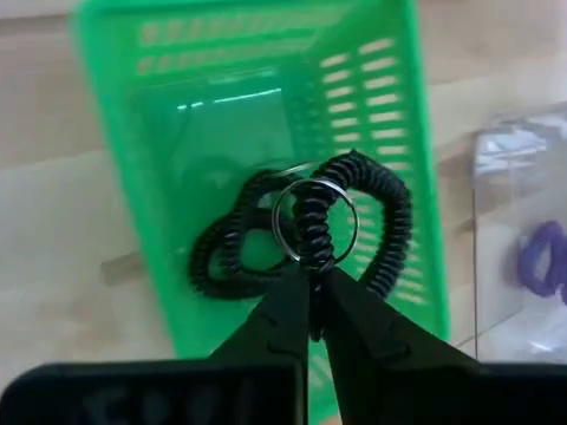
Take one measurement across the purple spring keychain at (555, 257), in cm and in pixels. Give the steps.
Real span: about 5.0 cm
Endpoints: (542, 297), (564, 235)
Span in pixels = sqrt((564 - 542)^2 + (297 - 235)^2) = 66 px
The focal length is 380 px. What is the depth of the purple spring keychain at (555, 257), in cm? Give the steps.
Depth = focal length * real span / span in pixels = 380 * 5.0 / 66 = 28.8 cm
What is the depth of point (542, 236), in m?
0.289
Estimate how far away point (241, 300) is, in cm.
20.0
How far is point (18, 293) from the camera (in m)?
0.166
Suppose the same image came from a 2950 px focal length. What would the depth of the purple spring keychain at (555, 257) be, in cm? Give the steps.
Depth = focal length * real span / span in pixels = 2950 * 5.0 / 66 = 223.5 cm
